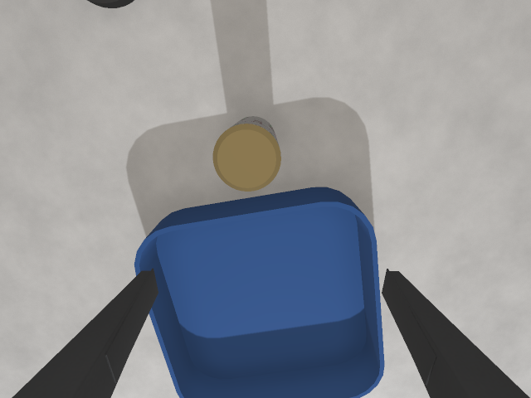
**Question:** fingers to the can how far
**Answer:** Approx. 12.4 cm.

**Question:** Horizontal alignment with the spot at (332, 36) requires moving which way, left or right?
**Answer:** Right.

**Question:** What's the left-right and up-down distance between where the gripper is pointing and the spot at (246, 337)?
**Answer:** Left by 3.1 cm / down by 29.0 cm.

**Question:** How far are the gripper fingertips from the bin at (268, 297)?
**Answer:** Approx. 31.3 cm.

**Question:** In this picture, the spot at (484, 191) is left of the gripper or right?
**Answer:** Right.

**Question:** For the hand to aim right at the spot at (332, 36), up or down according to its camera?
**Answer:** Up.

